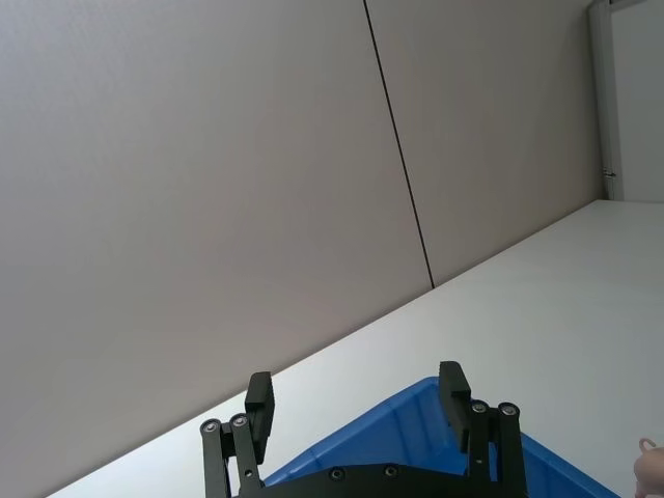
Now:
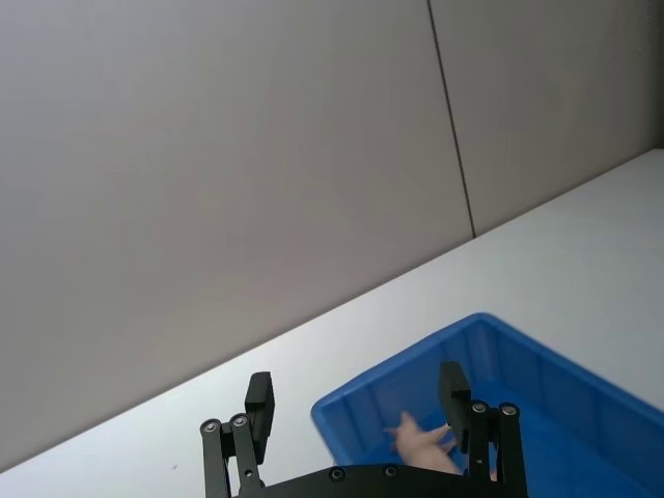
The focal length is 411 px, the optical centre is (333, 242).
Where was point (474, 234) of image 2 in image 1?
[433, 285]
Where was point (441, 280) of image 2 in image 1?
[399, 334]
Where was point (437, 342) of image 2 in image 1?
[389, 410]
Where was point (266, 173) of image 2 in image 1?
[218, 229]
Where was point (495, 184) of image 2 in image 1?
[450, 234]
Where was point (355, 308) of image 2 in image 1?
[312, 365]
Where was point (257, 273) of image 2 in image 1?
[209, 331]
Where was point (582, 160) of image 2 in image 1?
[532, 210]
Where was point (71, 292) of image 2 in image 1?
out of view
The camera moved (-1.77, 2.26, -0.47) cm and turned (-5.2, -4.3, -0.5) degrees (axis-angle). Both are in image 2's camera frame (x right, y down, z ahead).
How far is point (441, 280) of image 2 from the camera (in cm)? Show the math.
In image 1: (399, 334)
Lens distortion: small
Corrected for the turn = (399, 334) rotated by (5.2, 4.3, 0.5) degrees = (429, 297)
Disparity in y = 297 − 280 = 17 px
Pixels from centre = 297 − 242 = 55 px
Depth = (focal length × move down − pixels from centre × move ahead) ÷ disparity = (411 × 2.26 − 55 × (-0.47)) ÷ 17 = (928.86 − (-25.85)) ÷ 17 = 954.71 ÷ 17 = 56.2 cm
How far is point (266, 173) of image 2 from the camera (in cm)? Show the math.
In image 1: (218, 229)
Lens distortion: small
Corrected for the turn = (218, 229) rotated by (5.2, 4.3, 0.5) degrees = (250, 191)
Disparity in y = 191 − 173 = 18 px
Pixels from centre = 191 − 242 = -51 px
Depth = (focal length × move down − pixels from centre × move ahead) ÷ disparity = (411 × 2.26 − (-51) × (-0.47)) ÷ 18 = (928.86 − 23.97) ÷ 18 = 904.89 ÷ 18 = 50.3 cm
